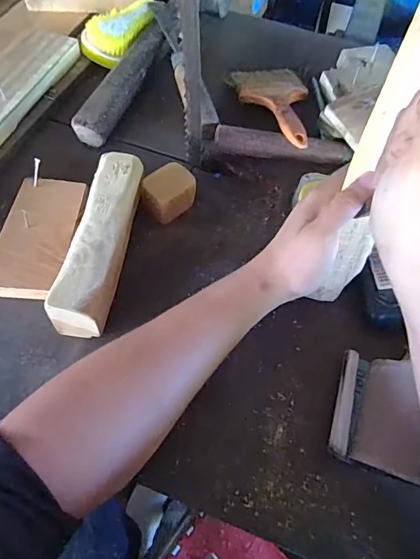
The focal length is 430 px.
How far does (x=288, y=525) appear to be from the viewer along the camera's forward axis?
31.5 centimetres

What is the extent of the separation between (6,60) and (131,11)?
0.171 metres

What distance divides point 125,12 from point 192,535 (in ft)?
2.769

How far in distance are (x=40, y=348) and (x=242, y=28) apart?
1.765 ft

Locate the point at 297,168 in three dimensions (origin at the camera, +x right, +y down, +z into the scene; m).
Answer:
(0.099, -0.125, 0.487)

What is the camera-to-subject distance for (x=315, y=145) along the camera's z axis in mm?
475

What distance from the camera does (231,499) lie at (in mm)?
322

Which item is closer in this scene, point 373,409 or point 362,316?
point 373,409

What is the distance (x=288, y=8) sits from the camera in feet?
2.793

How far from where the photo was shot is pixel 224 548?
0.767 meters

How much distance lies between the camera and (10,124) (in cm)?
47.9

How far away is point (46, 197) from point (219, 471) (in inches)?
12.12

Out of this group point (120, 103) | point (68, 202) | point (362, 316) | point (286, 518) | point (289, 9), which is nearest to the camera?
point (286, 518)

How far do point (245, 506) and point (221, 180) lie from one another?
1.078 ft

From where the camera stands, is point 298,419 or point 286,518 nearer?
point 286,518

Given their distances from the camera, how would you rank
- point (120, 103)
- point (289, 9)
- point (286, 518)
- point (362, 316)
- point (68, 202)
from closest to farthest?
point (286, 518), point (362, 316), point (68, 202), point (120, 103), point (289, 9)

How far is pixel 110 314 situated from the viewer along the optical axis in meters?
0.390

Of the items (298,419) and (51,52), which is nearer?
(298,419)

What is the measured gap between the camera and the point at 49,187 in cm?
44.4

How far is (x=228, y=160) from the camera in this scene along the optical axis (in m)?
0.501

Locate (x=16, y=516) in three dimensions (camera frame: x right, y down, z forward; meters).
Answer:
(-0.114, 0.140, 0.253)

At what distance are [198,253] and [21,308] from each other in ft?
0.569

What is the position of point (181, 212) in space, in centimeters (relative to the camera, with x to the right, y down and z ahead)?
(-3.0, -7.0, 44.9)
